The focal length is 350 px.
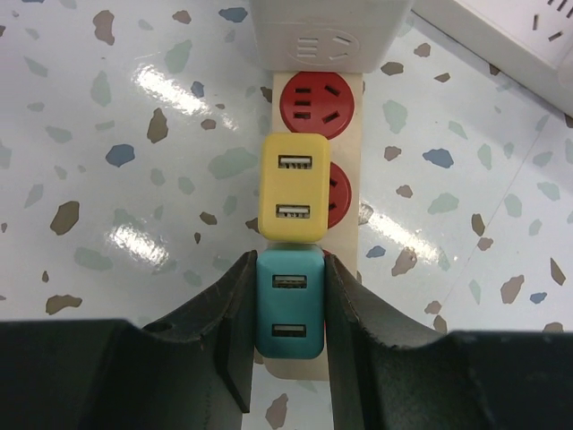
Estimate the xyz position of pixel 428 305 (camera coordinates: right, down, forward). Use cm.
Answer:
(8.2, 5.1, 21.3)

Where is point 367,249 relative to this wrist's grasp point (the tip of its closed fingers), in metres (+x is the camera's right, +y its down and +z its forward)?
(0.045, -0.001, 0.060)

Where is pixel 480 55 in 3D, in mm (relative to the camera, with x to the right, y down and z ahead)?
(115, -101, 214)

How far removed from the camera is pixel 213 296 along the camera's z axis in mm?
97

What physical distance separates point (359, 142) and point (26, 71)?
7.27 inches

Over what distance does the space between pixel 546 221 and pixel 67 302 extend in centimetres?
29.1

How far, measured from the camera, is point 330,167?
170 millimetres

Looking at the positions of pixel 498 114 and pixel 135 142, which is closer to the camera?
pixel 135 142

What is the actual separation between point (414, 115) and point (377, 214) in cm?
6.5

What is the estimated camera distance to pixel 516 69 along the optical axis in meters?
0.207

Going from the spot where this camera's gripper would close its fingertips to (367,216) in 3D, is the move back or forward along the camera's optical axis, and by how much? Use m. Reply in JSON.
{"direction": "forward", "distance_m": 0.060}

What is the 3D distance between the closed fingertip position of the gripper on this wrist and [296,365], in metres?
0.062

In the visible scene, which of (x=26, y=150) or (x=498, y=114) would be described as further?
(x=498, y=114)

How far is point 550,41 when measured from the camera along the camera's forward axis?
0.188 metres

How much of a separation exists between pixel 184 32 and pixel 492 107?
0.626ft

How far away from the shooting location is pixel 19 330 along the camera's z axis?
0.113ft

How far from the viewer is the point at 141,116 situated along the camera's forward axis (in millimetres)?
197

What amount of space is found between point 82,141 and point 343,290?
17.2 cm

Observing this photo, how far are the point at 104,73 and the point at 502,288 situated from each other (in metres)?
0.268

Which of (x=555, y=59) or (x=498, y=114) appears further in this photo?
(x=498, y=114)

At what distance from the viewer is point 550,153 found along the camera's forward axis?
0.221 meters

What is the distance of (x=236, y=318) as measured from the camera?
0.089m

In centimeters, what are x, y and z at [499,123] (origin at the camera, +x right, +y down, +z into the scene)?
(12.8, -6.1, 21.8)

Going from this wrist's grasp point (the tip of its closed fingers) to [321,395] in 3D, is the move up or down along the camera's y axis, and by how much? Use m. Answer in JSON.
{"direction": "down", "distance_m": 0.085}

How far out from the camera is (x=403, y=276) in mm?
212
